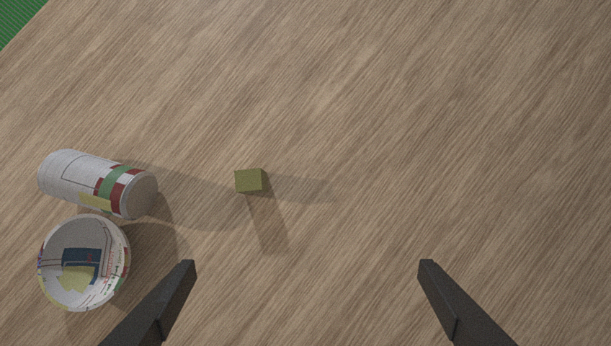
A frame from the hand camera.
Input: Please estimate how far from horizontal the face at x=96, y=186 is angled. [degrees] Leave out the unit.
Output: 0
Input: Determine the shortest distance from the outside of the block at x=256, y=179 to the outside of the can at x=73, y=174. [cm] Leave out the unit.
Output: 11.3
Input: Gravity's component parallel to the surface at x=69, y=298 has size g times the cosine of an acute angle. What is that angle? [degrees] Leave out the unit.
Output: 29
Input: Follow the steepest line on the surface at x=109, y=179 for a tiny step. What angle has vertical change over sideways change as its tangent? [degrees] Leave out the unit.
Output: 20
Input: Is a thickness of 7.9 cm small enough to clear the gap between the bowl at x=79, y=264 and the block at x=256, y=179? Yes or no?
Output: Yes
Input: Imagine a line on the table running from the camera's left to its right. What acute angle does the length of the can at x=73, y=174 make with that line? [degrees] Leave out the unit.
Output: 16
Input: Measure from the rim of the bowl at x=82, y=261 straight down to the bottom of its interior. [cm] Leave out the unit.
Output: 3.2
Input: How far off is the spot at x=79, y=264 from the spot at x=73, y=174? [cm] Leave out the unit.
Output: 13.5
